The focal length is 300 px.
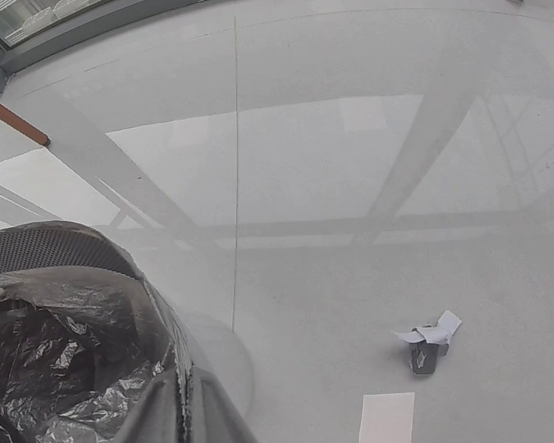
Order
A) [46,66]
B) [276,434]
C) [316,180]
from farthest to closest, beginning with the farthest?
[46,66] > [316,180] > [276,434]

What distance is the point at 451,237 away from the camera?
1.250 ft

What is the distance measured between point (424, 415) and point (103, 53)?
85.5cm

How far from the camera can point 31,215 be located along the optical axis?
1.404 ft

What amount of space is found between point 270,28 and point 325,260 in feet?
1.38

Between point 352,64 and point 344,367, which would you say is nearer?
point 344,367

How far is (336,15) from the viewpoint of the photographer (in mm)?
501

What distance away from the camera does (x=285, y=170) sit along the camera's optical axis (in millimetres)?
411

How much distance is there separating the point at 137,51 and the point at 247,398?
653mm

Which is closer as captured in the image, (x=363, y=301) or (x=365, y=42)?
(x=363, y=301)

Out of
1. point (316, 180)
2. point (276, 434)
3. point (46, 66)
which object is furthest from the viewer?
point (46, 66)

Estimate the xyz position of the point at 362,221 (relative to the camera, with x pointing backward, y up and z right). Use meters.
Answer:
(-0.389, 0.000, 0.110)

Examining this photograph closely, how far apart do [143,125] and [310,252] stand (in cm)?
33.9

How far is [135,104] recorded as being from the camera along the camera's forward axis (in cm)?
46.9

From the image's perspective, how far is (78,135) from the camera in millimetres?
461

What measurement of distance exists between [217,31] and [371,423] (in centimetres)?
66.9

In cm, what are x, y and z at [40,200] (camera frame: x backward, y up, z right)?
(-42.7, 4.0, -42.7)

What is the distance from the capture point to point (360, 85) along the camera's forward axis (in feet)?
1.46

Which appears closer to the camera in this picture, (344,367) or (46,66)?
(344,367)

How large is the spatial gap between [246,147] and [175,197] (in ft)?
0.42

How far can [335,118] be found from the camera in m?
0.43

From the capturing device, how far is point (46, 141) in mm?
457

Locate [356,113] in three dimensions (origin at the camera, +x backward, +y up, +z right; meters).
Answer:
(-0.432, 0.154, 0.120)
